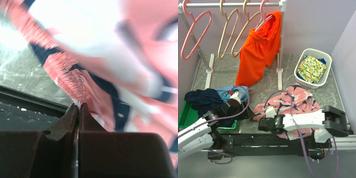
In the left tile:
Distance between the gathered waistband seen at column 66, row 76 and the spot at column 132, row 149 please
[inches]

~4.6 inches

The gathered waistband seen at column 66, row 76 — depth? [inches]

~5.6 inches

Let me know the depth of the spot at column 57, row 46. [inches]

~5.2 inches

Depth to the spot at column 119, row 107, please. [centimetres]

~15.5 centimetres

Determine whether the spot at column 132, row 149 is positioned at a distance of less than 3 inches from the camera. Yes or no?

yes

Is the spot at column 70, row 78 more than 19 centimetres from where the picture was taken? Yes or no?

no

